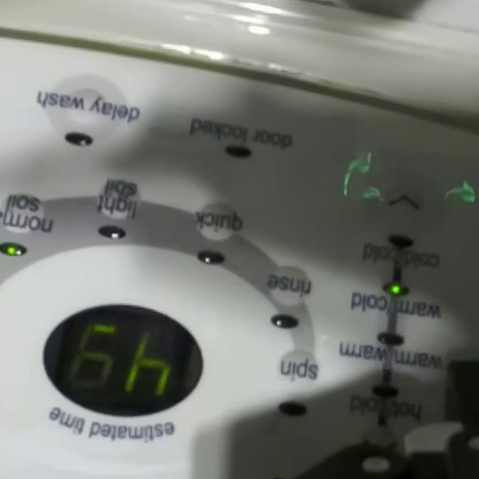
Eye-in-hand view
Question: Cutting a strip off one side of this photo to lose the temperature column but keep the lit green display, which side should I cut, right or left?
Answer: right

Question: After turning this image 90 degrees to the left, is the lit green display in the top or bottom half?
Answer: bottom

